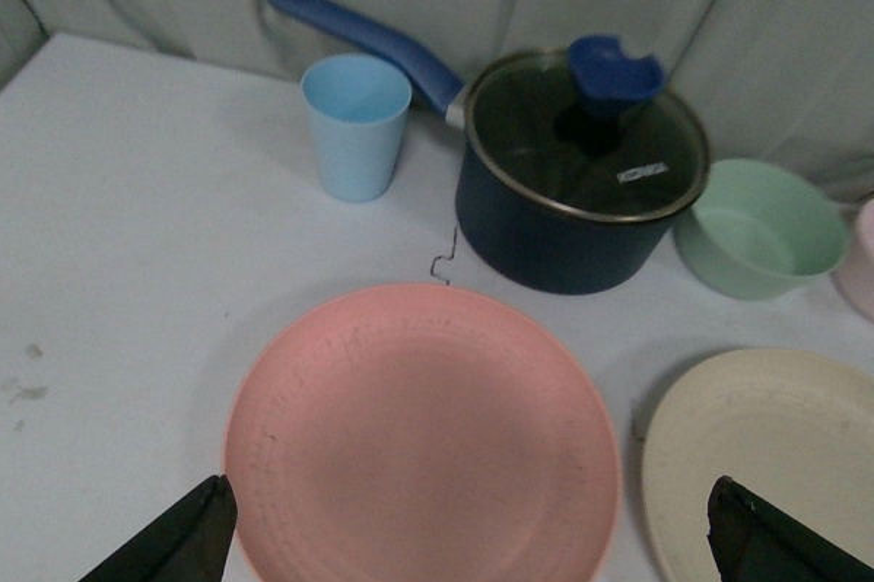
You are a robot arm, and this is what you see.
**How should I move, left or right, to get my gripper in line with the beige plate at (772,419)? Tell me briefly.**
Right, as far as I can tell.

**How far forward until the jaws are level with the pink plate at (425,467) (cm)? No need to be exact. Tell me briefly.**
Still 19 cm.

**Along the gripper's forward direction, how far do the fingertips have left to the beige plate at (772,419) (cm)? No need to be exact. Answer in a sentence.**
The beige plate at (772,419) is 24 cm ahead.

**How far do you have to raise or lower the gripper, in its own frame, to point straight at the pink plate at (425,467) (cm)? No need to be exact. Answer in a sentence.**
The up/down move of the end effector in its own frame that lines it up with the pink plate at (425,467) is 16 cm down.

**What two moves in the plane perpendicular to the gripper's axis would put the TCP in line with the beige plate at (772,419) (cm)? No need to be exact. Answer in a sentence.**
Go 24 cm to the right and 16 cm down.

